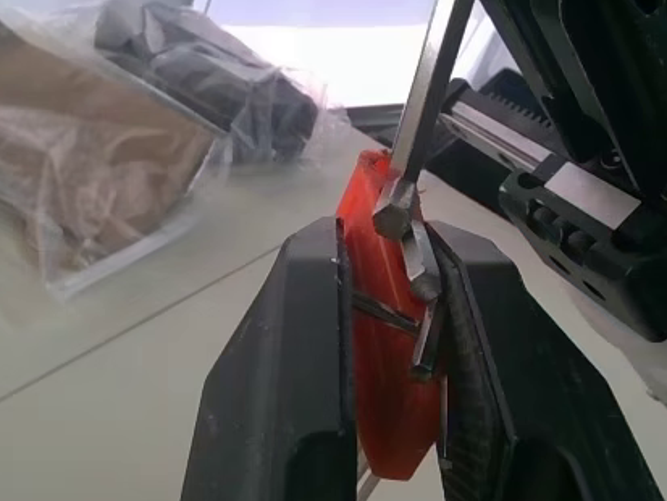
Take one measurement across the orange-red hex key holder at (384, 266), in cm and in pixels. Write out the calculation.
Actual size ~ 4.6 cm
Opposite edges: (373, 151), (406, 479)
Size in the image = sqrt((406 - 373)**2 + (479 - 151)**2) = 330 px
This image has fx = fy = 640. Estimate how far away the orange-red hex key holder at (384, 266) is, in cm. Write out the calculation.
Distance from the camera = focal length * actual size / size in the image = 640 * 4.6 / 330 = 8.9 cm
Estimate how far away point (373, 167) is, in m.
0.092
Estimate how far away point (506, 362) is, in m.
0.065
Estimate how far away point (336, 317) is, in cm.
7.0
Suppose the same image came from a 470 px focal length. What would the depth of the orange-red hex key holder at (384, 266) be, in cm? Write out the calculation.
Distance from the camera = focal length * actual size / size in the image = 470 * 4.6 / 330 = 6.6 cm
